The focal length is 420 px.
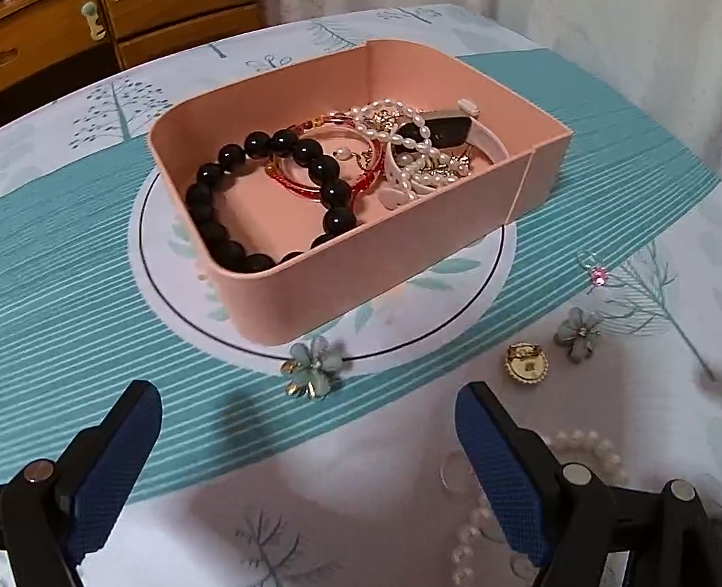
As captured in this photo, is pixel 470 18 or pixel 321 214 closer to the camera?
pixel 321 214

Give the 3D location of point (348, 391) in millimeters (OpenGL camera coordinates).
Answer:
(-4, -36, -151)

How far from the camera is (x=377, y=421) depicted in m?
0.145

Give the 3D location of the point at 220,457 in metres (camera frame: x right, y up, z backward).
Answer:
(-0.048, -0.059, -0.133)

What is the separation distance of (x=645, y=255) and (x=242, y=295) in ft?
0.705

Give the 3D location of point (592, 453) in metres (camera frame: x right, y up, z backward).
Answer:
(0.093, -0.063, -0.138)

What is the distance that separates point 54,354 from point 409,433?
15.4 centimetres

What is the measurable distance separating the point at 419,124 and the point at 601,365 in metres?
0.141

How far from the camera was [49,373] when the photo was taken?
0.142 m

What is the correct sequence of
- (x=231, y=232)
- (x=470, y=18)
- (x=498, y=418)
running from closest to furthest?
1. (x=498, y=418)
2. (x=231, y=232)
3. (x=470, y=18)

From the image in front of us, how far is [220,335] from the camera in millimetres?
161

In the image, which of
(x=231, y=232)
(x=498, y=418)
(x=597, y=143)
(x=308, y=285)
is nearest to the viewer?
(x=498, y=418)

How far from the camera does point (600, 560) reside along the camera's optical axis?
0.052 m

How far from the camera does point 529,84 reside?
303 millimetres

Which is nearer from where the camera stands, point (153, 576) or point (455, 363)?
point (153, 576)

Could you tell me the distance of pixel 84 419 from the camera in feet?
0.439

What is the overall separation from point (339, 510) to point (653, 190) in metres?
0.278

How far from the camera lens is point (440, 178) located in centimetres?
17.8

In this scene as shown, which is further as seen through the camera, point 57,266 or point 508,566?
point 57,266

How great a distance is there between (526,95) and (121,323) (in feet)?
1.060

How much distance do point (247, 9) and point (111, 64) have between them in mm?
328

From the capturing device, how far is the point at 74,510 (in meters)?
0.057

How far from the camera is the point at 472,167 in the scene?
22.0cm
